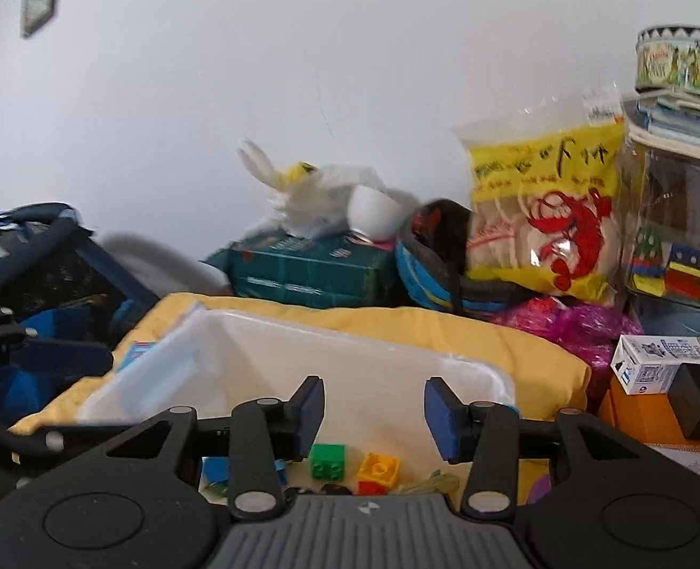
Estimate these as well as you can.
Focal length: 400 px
1. Give the pixel coordinates of a yellow cushion.
(x=433, y=329)
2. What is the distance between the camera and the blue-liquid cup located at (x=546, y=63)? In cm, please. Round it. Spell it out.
not in the image
3. I wonder if the yellow shrimp-snack bag is further away from the camera than the spot at pixel (x=456, y=251).
no
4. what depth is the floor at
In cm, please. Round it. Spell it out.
not found
5. Camera-to-white plastic bin located at (x=295, y=356) range? In cm, please. Round it. Spell it out.
thirty-four centimetres
